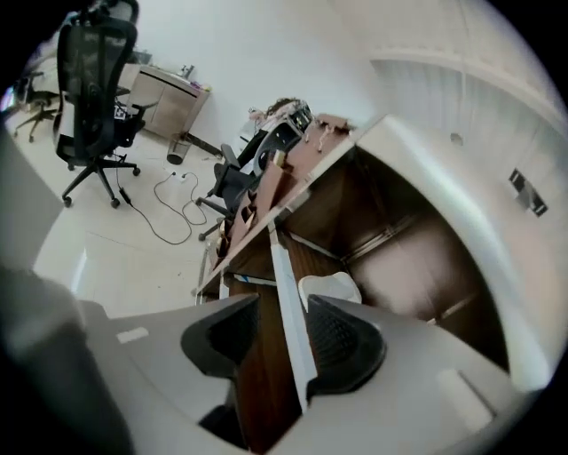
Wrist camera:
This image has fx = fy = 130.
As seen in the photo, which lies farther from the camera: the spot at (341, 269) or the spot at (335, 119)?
spot at (341, 269)
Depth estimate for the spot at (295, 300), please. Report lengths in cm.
22
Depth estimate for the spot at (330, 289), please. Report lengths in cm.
26
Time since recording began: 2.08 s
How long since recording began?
It has been 2.08 s since recording began.
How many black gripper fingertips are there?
There are two black gripper fingertips.
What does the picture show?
A fisheye view shows a gripper by a brown-lined cabinet with a white item inside, in a room with black office chairs and a desk.
